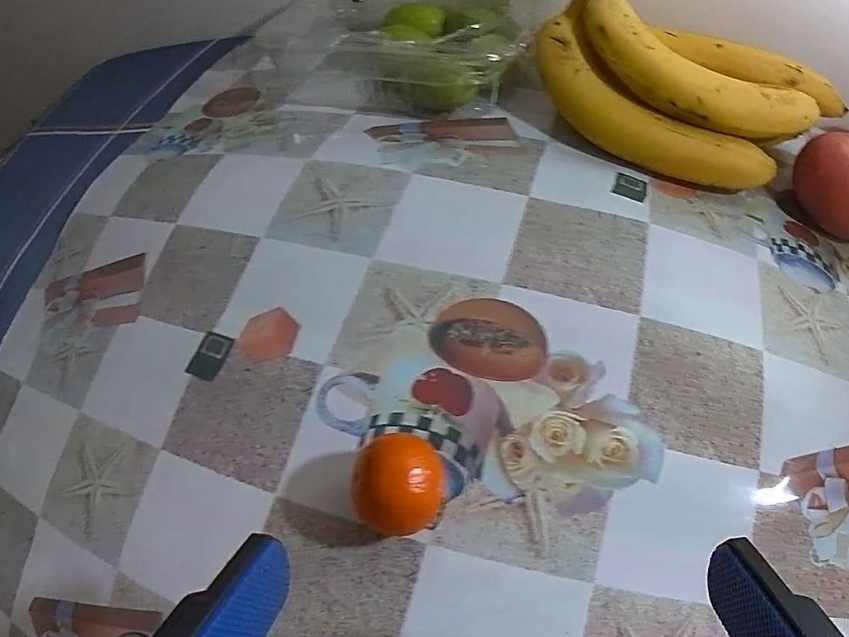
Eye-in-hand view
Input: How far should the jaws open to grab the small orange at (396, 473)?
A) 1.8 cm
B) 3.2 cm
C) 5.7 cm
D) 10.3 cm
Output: B)
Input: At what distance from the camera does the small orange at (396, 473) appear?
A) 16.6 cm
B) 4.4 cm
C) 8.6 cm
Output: A)
